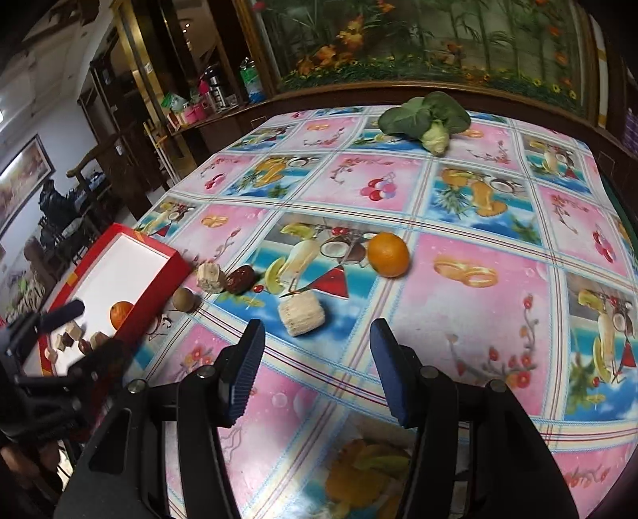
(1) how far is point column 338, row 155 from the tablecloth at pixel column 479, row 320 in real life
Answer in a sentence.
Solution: The vector from the tablecloth at pixel column 479, row 320 to point column 338, row 155 has a length of 11.6 in.
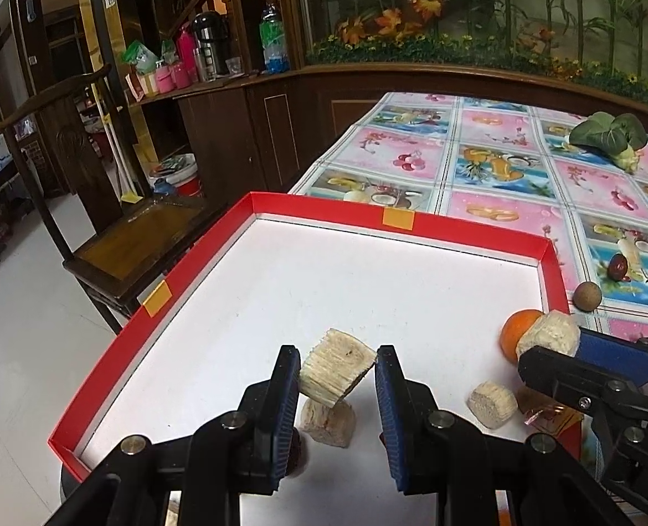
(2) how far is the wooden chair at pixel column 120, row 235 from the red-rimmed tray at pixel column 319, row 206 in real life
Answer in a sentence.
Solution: The vector from the red-rimmed tray at pixel column 319, row 206 to the wooden chair at pixel column 120, row 235 has a length of 33.8 in.
